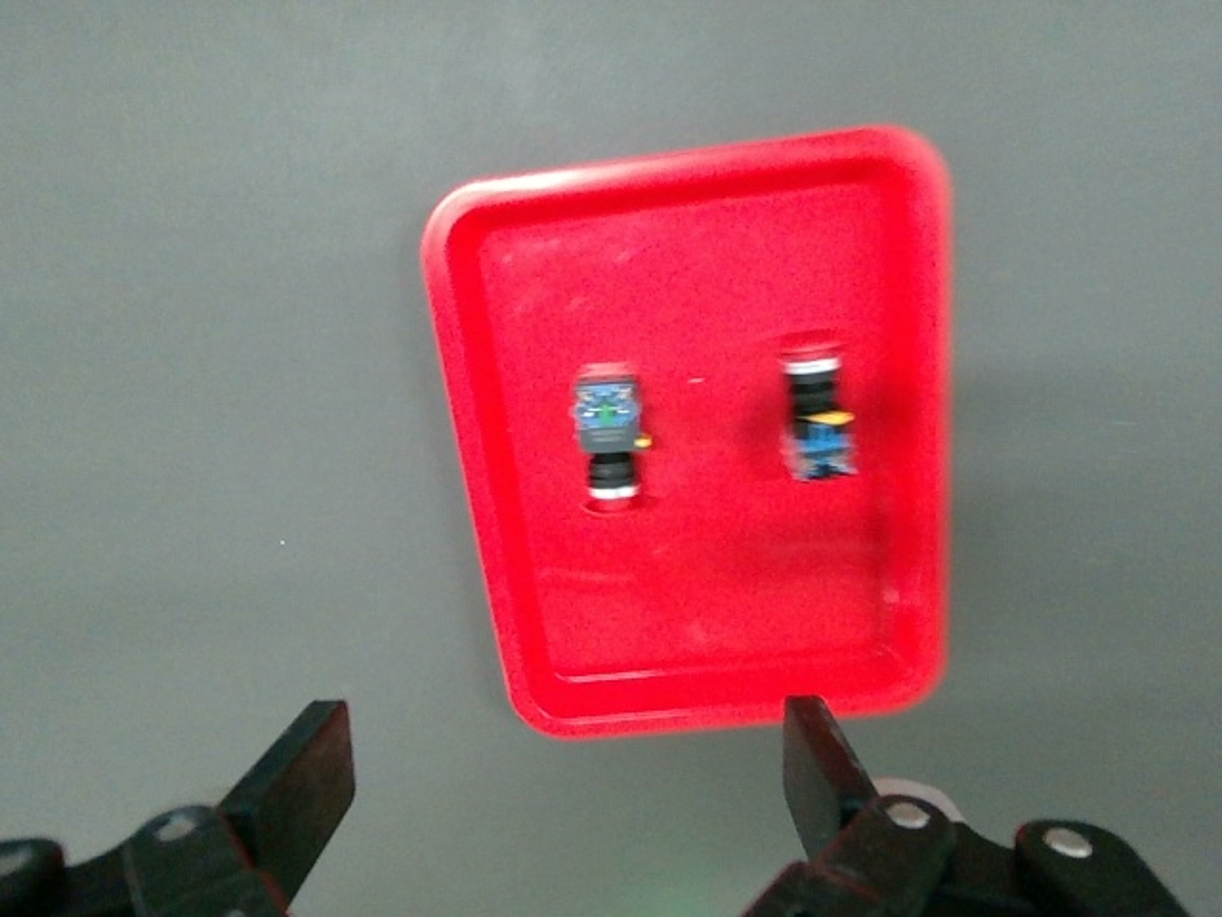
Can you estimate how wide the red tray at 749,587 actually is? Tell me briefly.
Just about 26.5 cm.

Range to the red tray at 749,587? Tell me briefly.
Close to 45.8 cm.

